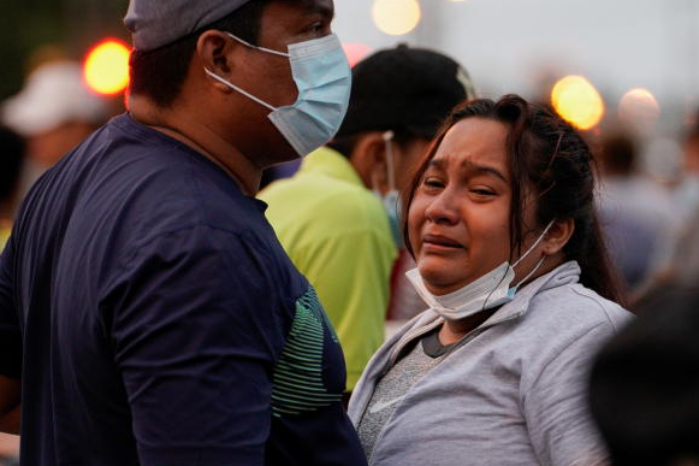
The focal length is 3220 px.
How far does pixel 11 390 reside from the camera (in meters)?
6.21

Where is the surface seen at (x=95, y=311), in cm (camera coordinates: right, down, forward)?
(-39, 12, 499)

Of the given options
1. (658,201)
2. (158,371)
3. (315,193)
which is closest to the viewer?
(158,371)

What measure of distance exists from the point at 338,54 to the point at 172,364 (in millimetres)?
1302

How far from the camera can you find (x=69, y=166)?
5640 millimetres

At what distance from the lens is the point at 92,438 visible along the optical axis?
5193 mm

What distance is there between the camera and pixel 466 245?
6252 mm

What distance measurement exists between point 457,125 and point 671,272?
989 cm

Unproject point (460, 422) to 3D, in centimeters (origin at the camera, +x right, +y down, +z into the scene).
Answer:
(20, 35, 595)

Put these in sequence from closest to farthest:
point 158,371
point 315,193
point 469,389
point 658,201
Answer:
point 158,371
point 469,389
point 315,193
point 658,201

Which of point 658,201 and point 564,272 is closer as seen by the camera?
point 564,272

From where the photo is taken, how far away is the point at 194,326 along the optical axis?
4.77 m

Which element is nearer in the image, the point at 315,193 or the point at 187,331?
the point at 187,331

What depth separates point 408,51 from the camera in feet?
29.8

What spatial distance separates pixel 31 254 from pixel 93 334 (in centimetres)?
61

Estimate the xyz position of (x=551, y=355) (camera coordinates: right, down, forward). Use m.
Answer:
(0.37, 0.22, 5.84)

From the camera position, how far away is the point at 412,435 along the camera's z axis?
6.05m

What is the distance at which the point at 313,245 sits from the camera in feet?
26.9

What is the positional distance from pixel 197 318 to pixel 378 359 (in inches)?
78.1

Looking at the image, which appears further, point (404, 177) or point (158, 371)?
point (404, 177)

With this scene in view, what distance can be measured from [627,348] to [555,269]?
3181 mm

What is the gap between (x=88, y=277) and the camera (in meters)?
5.06

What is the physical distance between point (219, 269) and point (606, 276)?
1910mm
